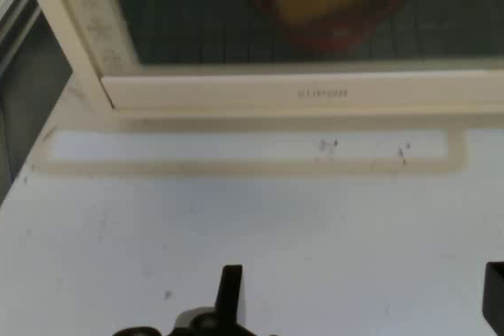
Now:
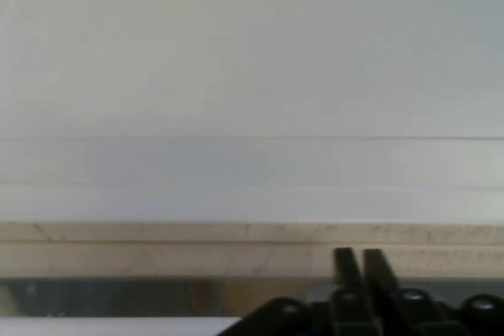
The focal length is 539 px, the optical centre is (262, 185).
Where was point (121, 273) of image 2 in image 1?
out of view
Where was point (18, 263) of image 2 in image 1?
out of view
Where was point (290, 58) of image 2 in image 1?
out of view
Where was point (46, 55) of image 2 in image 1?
out of view
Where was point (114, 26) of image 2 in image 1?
out of view
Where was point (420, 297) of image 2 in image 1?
on the gripper
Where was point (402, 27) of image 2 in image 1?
out of view
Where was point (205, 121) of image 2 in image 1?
out of view
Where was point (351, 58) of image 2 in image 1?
out of view
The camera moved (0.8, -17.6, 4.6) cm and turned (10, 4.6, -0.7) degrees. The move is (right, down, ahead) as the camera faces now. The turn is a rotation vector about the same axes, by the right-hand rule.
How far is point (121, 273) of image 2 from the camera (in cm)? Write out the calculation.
Match in image 1: out of view, so can't triangulate
Depth ≈ 28.2 cm
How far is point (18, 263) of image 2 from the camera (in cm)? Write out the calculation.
Match in image 1: out of view, so can't triangulate
Depth ≈ 27.4 cm
